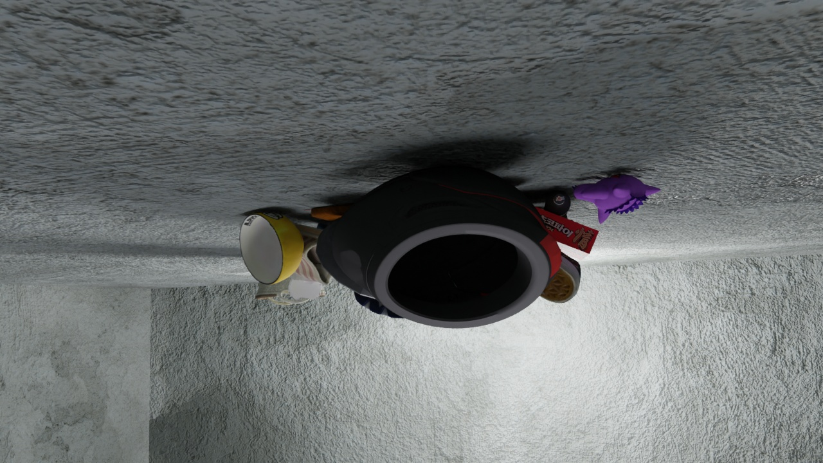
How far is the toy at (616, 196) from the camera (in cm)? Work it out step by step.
Endpoints: (573, 194), (659, 189)
Real span ≈ 11.3 cm
Apparent span = √((659 − 573)² + (194 − 189)²) = 86 px
Focal length ≈ 590 px
Distance from the camera = focal length × real span / apparent span = 590 × 11.3 / 86 = 77.5 cm
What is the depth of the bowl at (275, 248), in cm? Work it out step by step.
Endpoints: (271, 213), (271, 284)
Real span ≈ 11.6 cm
Apparent span = 284 − 213 = 71 px
Distance from the camera = focal length × real span / apparent span = 590 × 11.6 / 71 = 96.4 cm
